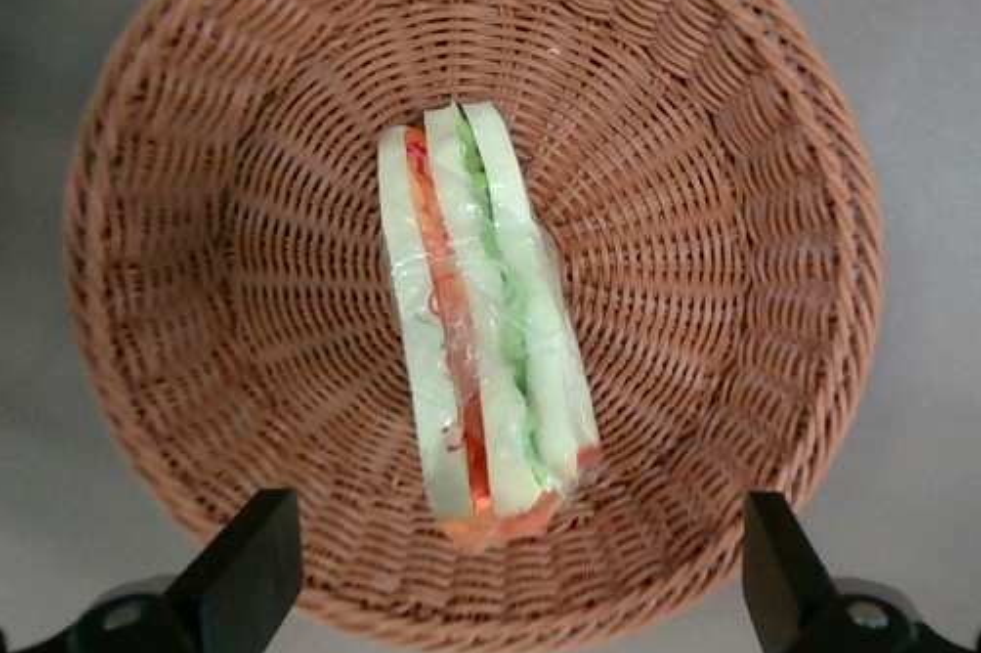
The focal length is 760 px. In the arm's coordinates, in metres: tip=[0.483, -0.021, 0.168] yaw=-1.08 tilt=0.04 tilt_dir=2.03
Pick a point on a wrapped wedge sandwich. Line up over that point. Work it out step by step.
Wrapped wedge sandwich: pixel (483, 341)
Spot straight below the gripper: (547, 412)
Gap right in the image ≈ -0.021 m
Gap up in the image ≈ 0.017 m
Image right, in the arm's axes = (cos(yaw), sin(yaw)) = (cos(-1.08), sin(-1.08)) = (0.471, -0.882)
Image up, in the arm's axes = (-sin(yaw), cos(yaw)) = (0.882, 0.471)
Move = gap right × image right + gap up × image up = -0.021 × (0.471, -0.882) + 0.017 × (0.882, 0.471) = (0.005, 0.027) m
New position = tip + move = (0.483, -0.021) + (0.005, 0.027) = (0.488, 0.006) m
Distance to move = √(0.005² + 0.027²) = 0.027 m
Lined up already (within 0.02 m)? 0.027 ≥ 0.02, so no
